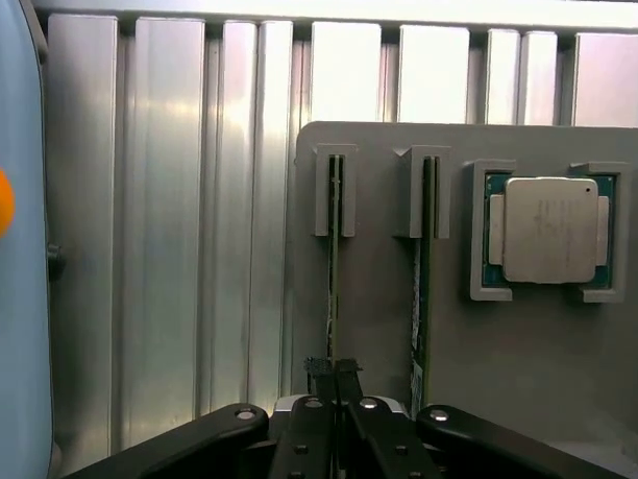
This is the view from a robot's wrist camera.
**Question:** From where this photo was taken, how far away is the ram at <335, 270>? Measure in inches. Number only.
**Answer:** 6.5

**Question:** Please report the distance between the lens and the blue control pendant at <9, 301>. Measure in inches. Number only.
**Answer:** 6.0

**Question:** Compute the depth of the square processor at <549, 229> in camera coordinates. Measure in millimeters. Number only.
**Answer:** 168

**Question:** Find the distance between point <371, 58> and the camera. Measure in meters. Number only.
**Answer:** 0.186

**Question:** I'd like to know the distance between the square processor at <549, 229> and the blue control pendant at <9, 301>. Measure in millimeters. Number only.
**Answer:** 213

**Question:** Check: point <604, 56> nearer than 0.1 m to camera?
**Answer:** no

